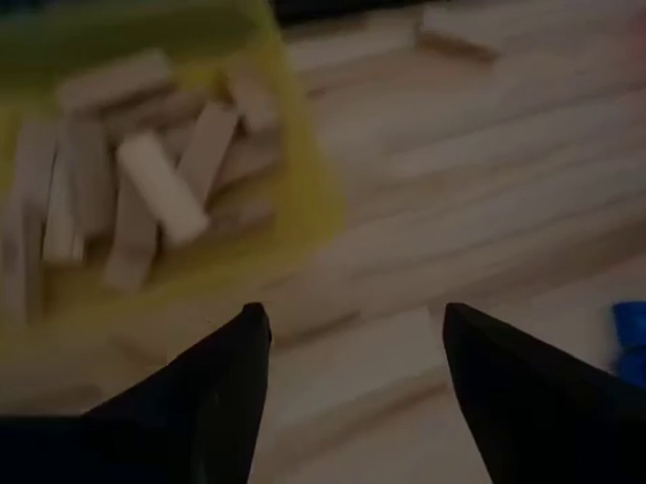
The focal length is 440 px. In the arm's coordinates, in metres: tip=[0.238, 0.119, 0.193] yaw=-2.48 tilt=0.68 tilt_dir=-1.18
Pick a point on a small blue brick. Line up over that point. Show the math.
Small blue brick: pixel (642, 317)
Where the gripper would land: (275, 359)
Gap right in the picture ≈ 0.276 m
Gap up in the picture ≈ 0.030 m
Picture right, in the arm's axes = (cos(yaw), sin(yaw)) = (cos(-2.48), sin(-2.48)) = (-0.789, -0.614)
Picture up, in the arm's axes = (-sin(yaw), cos(yaw)) = (0.614, -0.789)
Move = gap right * picture right + gap up * picture up = 0.276 * (-0.789, -0.614) + 0.030 * (0.614, -0.789) = (-0.199, -0.193) m
New position = tip + move = (0.238, 0.119) + (-0.199, -0.193) = (0.039, -0.074) m
Length of the move = sqrt((-0.199)^2 + (-0.193)^2) = 0.277 m
Lined up to begin with (within 0.02 m)? 0.277 >= 0.02, so no
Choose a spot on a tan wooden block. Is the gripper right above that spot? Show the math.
Tan wooden block: pixel (211, 139)
Where the gripper would land: (275, 359)
Gap right in the picture ≈ -0.050 m
Gap up in the picture ≈ 0.141 m
Picture right, in the arm's axes = (cos(yaw), sin(yaw)) = (cos(-2.48), sin(-2.48)) = (-0.789, -0.614)
Picture up, in the arm's axes = (-sin(yaw), cos(yaw)) = (0.614, -0.789)
Move = gap right * picture right + gap up * picture up = -0.050 * (-0.789, -0.614) + 0.141 * (0.614, -0.789) = (0.126, -0.081) m
New position = tip + move = (0.238, 0.119) + (0.126, -0.081) = (0.364, 0.038) m
Length of the move = sqrt(0.126^2 + (-0.081)^2) = 0.150 m
Lined up (within 0.02 m)? 0.150 >= 0.02, so no
